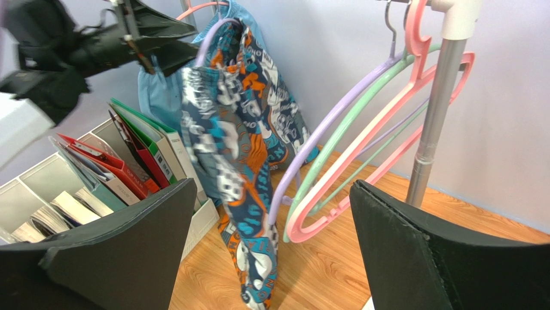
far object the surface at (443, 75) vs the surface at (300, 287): surface at (300, 287)
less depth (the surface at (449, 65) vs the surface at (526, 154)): surface at (449, 65)
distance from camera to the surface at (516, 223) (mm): 647
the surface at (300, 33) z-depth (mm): 717
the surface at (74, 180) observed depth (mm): 635
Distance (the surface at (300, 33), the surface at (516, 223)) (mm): 695
